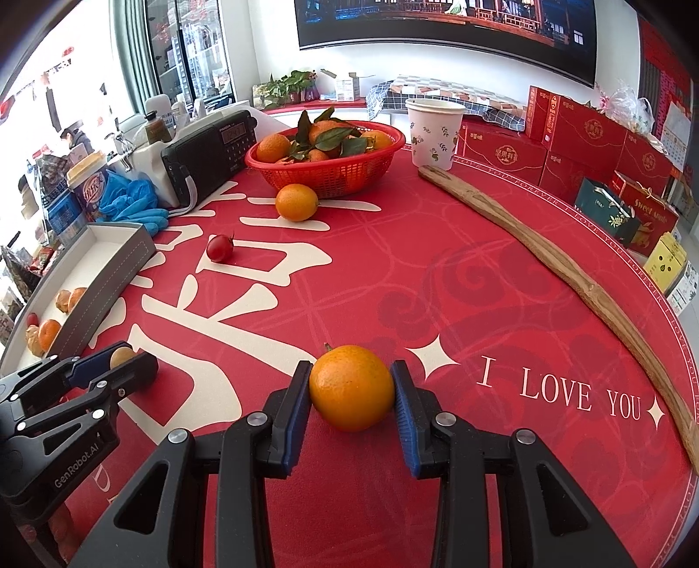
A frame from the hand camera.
Side to side, the width of the orange is about 0.032 m.
Of the orange and the long wooden stick, nearest the camera position is the orange.
